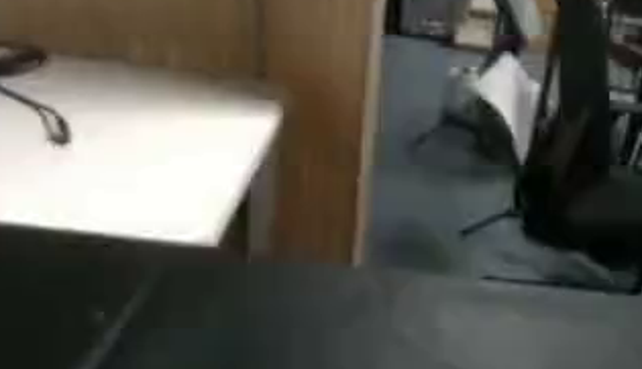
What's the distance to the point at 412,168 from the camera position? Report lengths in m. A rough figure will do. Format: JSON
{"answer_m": 3.21}
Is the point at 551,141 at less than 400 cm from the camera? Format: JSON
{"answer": true}
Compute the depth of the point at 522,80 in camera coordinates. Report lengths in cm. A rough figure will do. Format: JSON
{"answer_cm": 342}
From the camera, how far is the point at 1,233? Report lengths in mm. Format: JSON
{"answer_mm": 577}
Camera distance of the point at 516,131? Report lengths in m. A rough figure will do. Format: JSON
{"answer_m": 3.29}
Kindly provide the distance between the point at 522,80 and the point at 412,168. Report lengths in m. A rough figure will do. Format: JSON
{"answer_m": 0.78}
